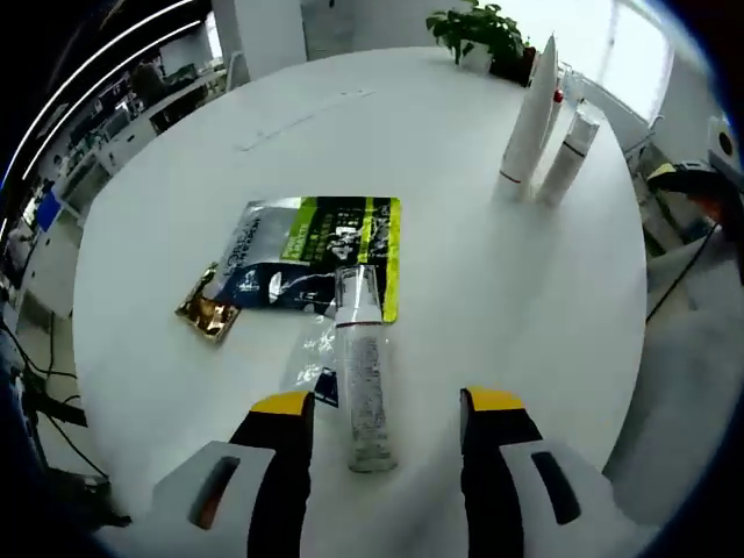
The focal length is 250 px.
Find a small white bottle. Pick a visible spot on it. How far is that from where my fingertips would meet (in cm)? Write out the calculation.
Where the fingertips would meet: at (372, 373), depth: about 12.4 cm
Small white bottle: at (360, 340), depth: about 13.0 cm
Forward = object depth - fingertip depth = 13.0 - 12.4 = 0.6 cm
Right of the fingertips: about -0.6 cm
Down from the fingertips: about -1.7 cm
Straight-line distance = sqrt(forward^2 + right^2 + down^2) = sqrt(0.6^2 + (-0.6)^2 + (-1.7)^2) = 1.9 cm
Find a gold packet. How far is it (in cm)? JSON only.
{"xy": [210, 316], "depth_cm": 16.6}
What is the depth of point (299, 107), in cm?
37.2
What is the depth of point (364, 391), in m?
0.12
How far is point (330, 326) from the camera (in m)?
0.17
